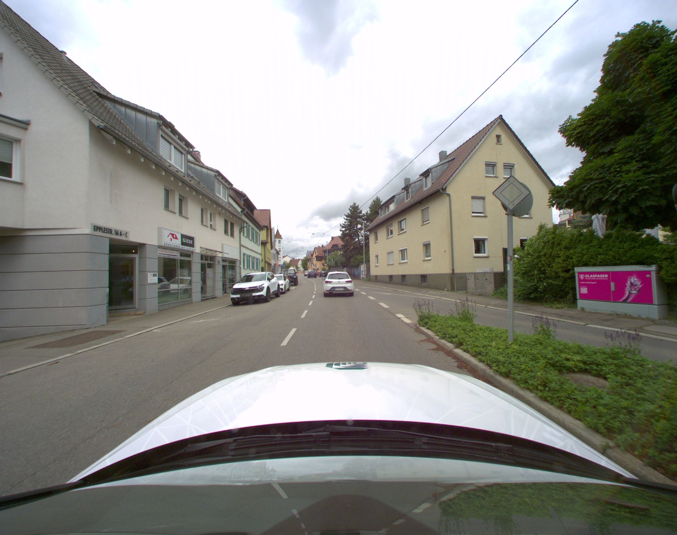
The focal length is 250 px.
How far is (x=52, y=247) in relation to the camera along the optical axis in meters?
7.84

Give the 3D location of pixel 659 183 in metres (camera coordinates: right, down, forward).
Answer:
(9.15, -2.36, 7.33)

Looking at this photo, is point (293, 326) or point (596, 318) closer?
point (293, 326)

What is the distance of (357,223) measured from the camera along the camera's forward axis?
3936cm

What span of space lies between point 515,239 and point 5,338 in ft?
83.7

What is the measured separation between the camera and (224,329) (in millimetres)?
6968

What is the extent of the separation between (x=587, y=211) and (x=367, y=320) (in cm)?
903

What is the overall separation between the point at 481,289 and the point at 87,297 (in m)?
17.1

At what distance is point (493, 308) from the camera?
406 inches

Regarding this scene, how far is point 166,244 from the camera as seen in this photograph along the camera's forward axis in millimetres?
11386

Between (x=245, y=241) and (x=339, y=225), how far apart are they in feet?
67.4

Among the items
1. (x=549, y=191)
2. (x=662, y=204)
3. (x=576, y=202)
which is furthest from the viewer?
(x=549, y=191)

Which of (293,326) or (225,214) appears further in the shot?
(225,214)

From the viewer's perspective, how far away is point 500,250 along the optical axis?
709 inches

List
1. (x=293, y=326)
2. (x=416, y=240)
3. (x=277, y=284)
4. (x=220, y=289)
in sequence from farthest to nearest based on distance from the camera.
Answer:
(x=416, y=240) > (x=220, y=289) > (x=277, y=284) > (x=293, y=326)

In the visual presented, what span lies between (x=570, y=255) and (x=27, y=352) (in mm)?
16017

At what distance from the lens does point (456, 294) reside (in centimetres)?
1561

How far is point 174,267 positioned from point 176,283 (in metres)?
0.90

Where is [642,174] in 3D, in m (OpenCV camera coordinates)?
(9.07, -2.72, 7.68)

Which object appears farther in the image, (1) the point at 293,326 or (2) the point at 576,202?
(2) the point at 576,202

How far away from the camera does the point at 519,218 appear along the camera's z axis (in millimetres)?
18476

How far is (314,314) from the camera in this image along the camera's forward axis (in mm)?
8806

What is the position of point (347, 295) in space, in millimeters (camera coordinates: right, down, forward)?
(256, 1750, 15325)
